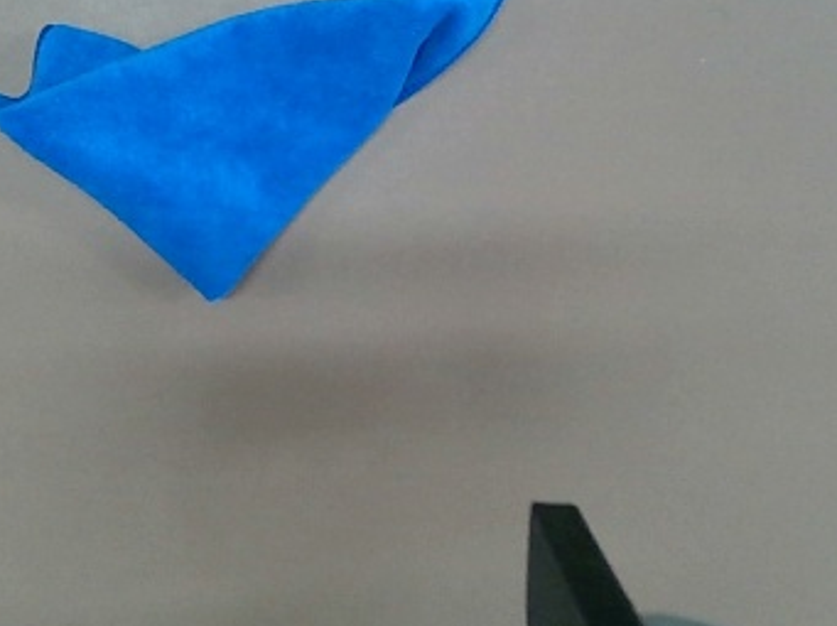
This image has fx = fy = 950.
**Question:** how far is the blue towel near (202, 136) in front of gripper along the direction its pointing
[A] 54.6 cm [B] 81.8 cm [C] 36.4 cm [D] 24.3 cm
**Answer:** [C] 36.4 cm

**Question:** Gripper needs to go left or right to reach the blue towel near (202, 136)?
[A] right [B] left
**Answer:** [B] left

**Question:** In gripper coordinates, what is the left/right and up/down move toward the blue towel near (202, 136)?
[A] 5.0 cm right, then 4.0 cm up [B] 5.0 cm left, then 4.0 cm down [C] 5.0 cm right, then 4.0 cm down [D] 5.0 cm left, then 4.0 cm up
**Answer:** [D] 5.0 cm left, then 4.0 cm up

